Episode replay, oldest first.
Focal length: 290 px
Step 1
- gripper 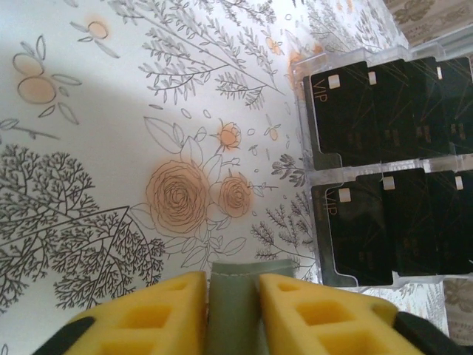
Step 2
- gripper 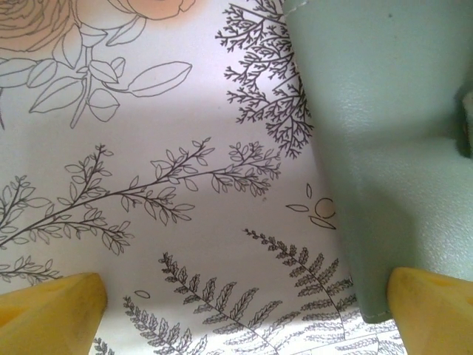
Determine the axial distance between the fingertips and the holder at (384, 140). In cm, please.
0.9 centimeters
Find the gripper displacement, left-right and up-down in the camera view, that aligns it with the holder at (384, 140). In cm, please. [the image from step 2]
Right by 4.0 centimeters, up by 4.6 centimeters
